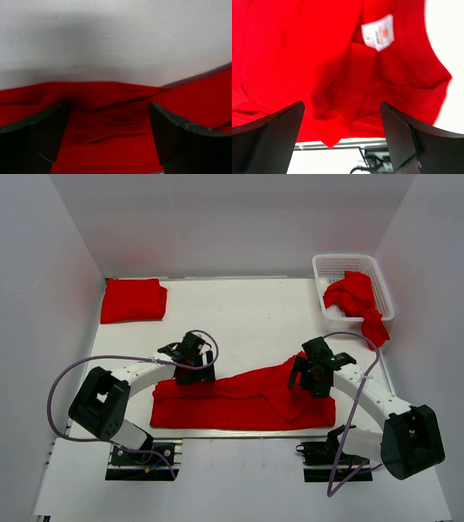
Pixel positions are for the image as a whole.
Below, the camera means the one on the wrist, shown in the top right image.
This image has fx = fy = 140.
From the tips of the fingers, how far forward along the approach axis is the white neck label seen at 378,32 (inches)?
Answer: The white neck label seen at 378,32 is 1.8 inches ahead.
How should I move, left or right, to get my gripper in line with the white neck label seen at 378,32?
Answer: Right, that's it.
